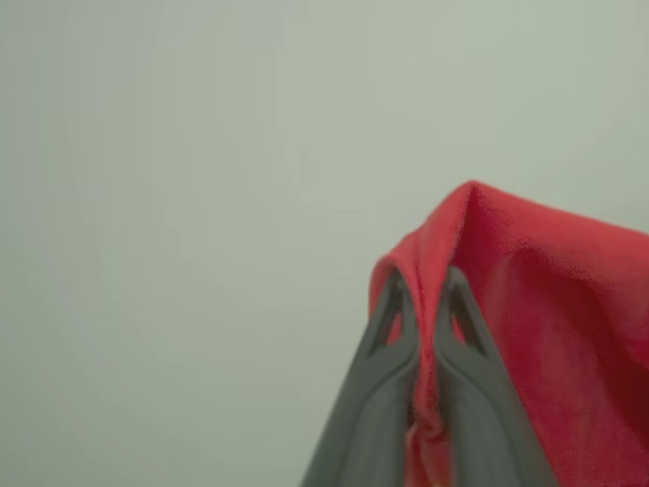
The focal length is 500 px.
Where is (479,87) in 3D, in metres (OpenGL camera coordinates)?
(0.236, 0.240, -0.735)

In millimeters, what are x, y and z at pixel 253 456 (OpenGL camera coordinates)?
(-100, -311, -758)

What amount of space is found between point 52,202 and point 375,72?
0.42 m

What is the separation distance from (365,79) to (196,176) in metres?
0.25

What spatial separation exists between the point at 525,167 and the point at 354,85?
1.049 feet

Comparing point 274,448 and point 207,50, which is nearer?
point 207,50

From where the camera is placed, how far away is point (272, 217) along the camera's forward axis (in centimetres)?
69.6

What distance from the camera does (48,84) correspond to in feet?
1.97

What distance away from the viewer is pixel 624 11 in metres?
0.78

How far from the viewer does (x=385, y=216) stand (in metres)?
0.74

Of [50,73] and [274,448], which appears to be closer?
[50,73]

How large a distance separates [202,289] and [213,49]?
0.975 feet

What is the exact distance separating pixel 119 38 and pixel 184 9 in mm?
77

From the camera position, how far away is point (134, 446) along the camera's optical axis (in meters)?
0.70

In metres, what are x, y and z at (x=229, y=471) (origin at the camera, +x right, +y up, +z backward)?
(-0.132, -0.327, -0.752)

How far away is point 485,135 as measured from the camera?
756 millimetres

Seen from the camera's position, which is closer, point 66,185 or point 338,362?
point 66,185

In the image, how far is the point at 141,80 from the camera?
623 mm

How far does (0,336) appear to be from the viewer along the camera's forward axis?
638 mm

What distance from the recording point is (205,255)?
0.68 m

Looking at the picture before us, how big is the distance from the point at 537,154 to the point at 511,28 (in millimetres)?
206
